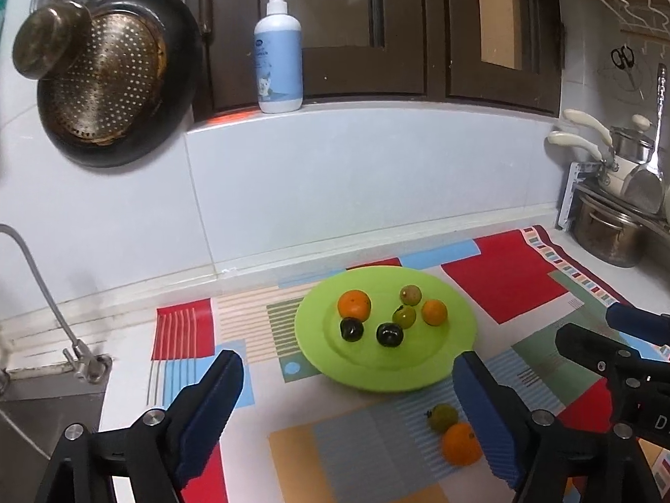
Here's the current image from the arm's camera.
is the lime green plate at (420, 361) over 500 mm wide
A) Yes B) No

B)

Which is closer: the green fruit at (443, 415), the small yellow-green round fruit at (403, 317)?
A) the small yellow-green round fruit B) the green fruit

B)

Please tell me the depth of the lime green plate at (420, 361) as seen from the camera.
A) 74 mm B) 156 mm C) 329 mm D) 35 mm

C)

